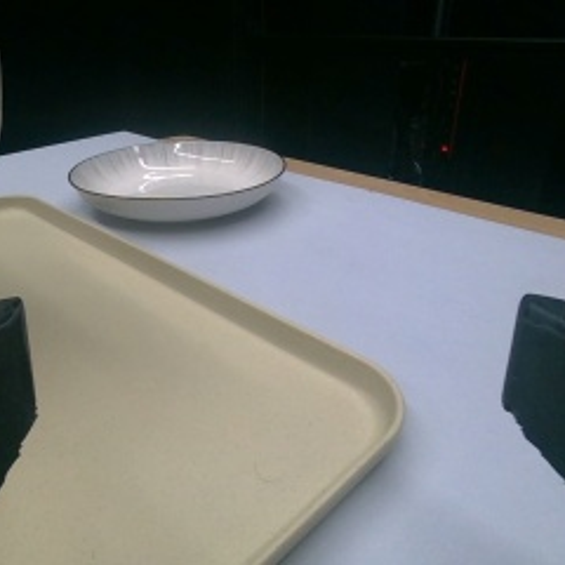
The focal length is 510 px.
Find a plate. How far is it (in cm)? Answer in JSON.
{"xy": [177, 175], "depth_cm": 48.5}
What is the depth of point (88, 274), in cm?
32.0
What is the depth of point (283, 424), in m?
0.20
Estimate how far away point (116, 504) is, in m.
0.17
